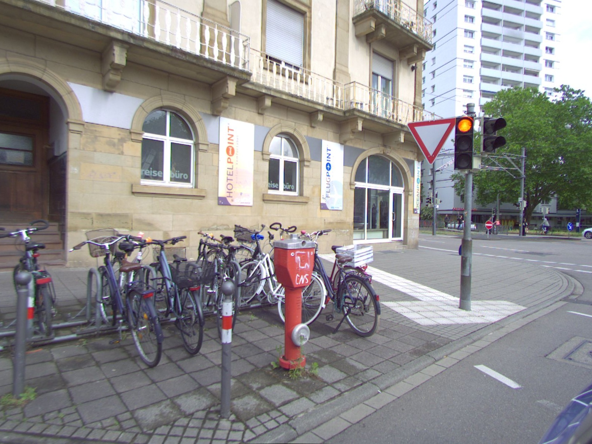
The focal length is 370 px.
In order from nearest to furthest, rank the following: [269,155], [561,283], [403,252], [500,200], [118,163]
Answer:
[118,163] < [561,283] < [269,155] < [403,252] < [500,200]

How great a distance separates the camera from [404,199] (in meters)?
15.9

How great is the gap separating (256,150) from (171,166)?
2.61 metres

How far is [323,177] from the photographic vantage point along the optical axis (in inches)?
477

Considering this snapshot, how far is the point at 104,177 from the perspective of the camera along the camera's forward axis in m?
7.67

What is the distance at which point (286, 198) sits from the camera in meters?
11.0

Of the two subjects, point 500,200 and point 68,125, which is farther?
point 500,200

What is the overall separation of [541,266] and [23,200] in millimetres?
14516

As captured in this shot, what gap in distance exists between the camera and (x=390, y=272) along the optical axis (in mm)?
9062

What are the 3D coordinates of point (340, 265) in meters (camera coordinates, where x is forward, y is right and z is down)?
(5.50, 0.65, 0.63)

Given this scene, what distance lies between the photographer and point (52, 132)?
8.82 meters

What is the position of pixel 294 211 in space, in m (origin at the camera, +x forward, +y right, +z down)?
(11.31, -0.05, -0.30)

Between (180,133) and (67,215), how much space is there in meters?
4.05

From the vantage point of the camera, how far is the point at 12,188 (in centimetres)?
881

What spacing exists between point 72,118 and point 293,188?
654 cm

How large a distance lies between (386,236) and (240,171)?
7638mm

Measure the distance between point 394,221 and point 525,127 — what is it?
43414mm

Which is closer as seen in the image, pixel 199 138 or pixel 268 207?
pixel 199 138

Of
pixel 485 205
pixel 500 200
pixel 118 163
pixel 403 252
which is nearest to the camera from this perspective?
pixel 118 163

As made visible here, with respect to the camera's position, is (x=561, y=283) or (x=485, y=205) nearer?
(x=561, y=283)

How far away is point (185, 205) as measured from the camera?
8.89m

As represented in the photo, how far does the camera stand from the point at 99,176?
24.9 ft

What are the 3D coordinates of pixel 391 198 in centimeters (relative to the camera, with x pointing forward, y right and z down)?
(1519, 391, -94)
